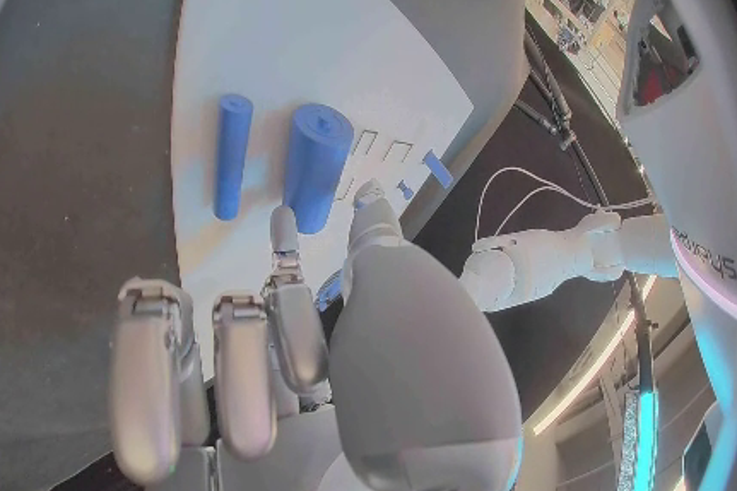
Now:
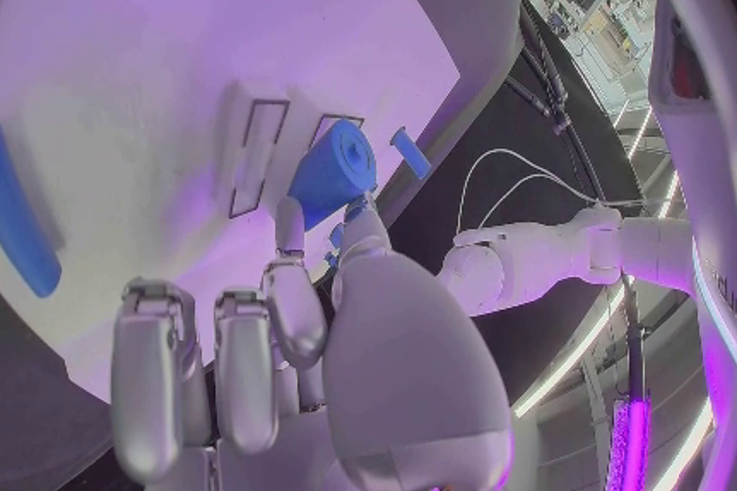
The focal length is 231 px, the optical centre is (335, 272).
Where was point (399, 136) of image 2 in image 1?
[428, 156]
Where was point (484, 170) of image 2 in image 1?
[498, 186]
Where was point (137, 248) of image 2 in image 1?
[269, 207]
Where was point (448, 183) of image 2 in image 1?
[466, 199]
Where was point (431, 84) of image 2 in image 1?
[452, 115]
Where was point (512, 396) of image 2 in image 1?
[527, 405]
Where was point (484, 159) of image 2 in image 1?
[498, 177]
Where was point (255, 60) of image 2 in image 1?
[361, 102]
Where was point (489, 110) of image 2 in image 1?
[502, 131]
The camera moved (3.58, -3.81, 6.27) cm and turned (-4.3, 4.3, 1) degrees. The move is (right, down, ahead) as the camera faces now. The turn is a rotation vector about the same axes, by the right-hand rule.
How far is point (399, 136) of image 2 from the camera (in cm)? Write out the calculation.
Match in image 1: (428, 156)
Lens distortion: too large to triangulate
Depth by eye ≈ 19.5 cm
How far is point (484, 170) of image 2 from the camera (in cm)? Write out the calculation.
Match in image 1: (498, 186)
Lens distortion: too large to triangulate
Depth by eye ≈ 56.5 cm
